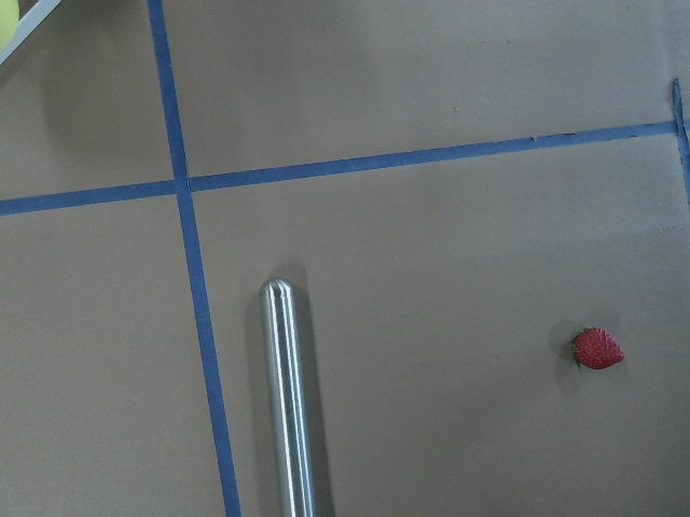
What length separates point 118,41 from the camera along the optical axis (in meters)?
0.34

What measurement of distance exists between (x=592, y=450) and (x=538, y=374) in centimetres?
7.6

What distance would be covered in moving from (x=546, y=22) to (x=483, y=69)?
0.07 metres

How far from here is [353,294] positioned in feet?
1.19

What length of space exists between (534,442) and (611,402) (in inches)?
2.84

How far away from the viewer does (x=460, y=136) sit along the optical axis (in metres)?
0.38

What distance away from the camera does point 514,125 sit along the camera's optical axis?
0.39 metres

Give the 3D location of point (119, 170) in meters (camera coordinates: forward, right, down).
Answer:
(0.337, -0.152, -0.061)

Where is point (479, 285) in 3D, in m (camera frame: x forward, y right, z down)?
(0.378, 0.101, 0.019)

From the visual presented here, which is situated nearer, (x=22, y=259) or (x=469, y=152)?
(x=22, y=259)

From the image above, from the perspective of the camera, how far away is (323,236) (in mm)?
359

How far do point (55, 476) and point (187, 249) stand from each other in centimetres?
16.9

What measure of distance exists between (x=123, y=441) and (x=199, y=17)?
293 millimetres

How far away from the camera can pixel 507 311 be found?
0.38 m

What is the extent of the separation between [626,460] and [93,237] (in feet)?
1.41

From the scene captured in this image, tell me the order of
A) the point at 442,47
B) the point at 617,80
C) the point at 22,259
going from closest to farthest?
1. the point at 22,259
2. the point at 442,47
3. the point at 617,80

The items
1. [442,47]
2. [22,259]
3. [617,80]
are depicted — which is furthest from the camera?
[617,80]

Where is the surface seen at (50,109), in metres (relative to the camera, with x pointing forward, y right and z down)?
(0.330, -0.195, -0.101)

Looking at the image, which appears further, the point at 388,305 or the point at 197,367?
the point at 388,305

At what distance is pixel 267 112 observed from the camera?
0.35 meters

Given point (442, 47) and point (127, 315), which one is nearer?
point (127, 315)

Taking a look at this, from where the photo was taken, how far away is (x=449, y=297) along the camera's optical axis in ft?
1.23

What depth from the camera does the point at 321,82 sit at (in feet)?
1.19
